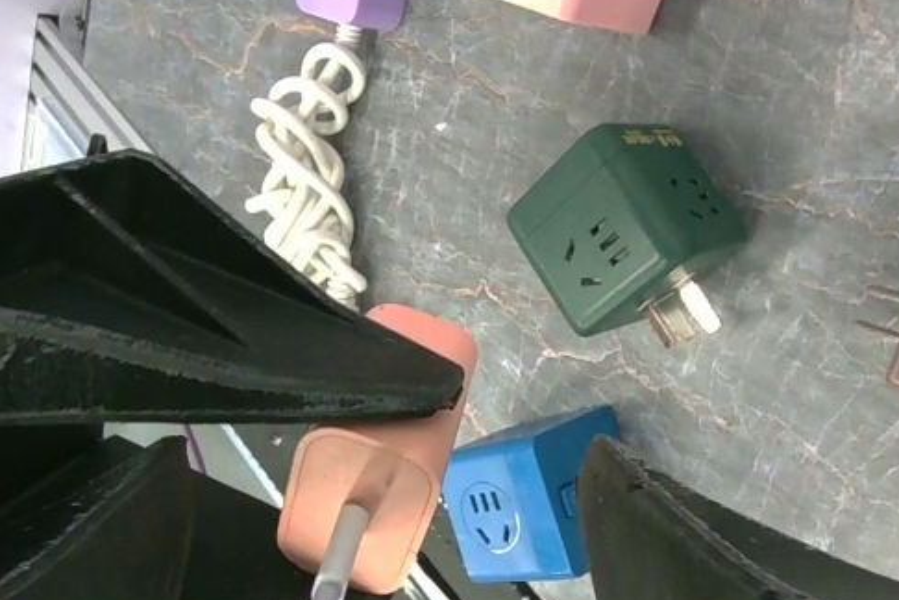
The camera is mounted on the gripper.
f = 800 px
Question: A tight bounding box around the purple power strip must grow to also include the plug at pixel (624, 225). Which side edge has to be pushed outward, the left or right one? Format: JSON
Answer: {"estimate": "right"}

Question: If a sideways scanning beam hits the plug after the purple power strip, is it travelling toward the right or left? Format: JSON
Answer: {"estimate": "right"}

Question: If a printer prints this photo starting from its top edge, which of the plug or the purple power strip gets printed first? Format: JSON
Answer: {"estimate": "the purple power strip"}

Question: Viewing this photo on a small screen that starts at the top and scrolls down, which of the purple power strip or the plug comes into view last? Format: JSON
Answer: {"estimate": "the plug"}

